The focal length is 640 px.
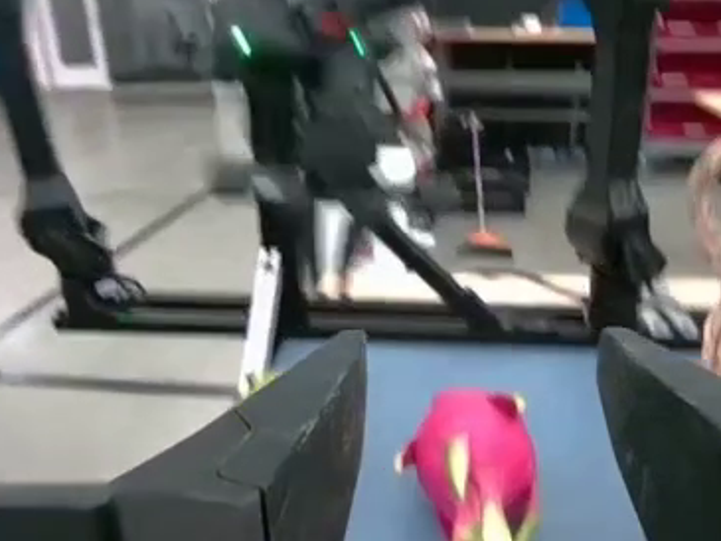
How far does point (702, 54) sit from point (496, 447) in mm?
3765

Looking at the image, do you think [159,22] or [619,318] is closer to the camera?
[619,318]

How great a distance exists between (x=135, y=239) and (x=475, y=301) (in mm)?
3049

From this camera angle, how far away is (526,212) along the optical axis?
11.515 feet

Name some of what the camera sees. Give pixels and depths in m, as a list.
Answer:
- dragon fruit (465,459): 0.404 m

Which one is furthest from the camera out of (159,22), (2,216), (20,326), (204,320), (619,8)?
(159,22)

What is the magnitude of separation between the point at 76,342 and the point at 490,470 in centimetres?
238.1

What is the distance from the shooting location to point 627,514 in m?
0.457

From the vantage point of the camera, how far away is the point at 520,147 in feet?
12.186

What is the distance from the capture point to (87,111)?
5424 millimetres

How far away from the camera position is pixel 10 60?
629 millimetres

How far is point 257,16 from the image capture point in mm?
455

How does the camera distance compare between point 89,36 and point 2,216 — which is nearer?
point 2,216

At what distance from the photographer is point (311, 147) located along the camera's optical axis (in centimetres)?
47.2

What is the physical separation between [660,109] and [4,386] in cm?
344.0

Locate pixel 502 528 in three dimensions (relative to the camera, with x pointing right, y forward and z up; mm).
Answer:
(86, 382, -154)

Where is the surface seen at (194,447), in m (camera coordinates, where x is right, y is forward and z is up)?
(-0.017, 0.067, -0.018)

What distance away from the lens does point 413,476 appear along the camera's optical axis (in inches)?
20.07
